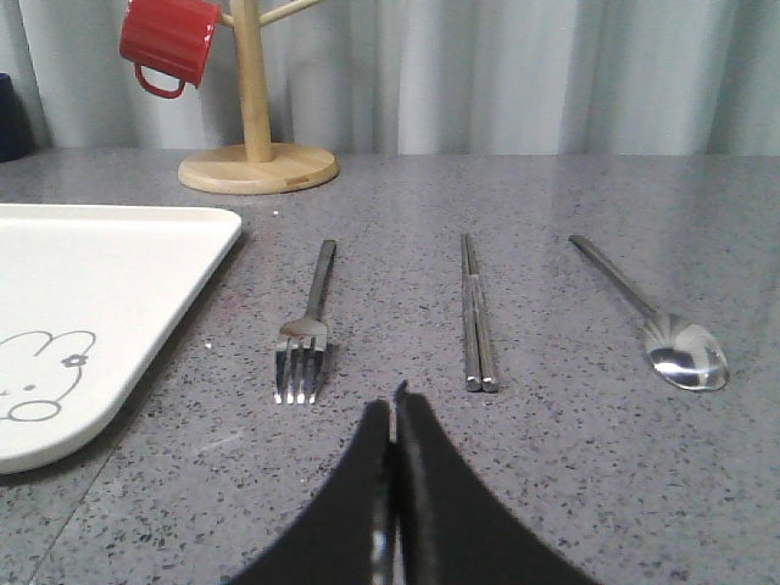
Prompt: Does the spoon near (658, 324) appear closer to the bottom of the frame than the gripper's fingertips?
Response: No

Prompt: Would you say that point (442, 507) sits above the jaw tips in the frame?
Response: No

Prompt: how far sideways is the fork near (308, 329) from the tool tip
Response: 4.2 centimetres to the left

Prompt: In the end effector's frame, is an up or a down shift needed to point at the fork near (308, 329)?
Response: Down

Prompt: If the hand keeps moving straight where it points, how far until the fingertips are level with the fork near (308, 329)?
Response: 17.0 centimetres

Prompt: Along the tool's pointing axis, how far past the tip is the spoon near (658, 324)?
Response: 18.8 centimetres

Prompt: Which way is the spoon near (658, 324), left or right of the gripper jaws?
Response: Right

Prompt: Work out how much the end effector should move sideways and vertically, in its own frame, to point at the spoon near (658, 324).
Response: 13.7 centimetres to the right; 6.1 centimetres down

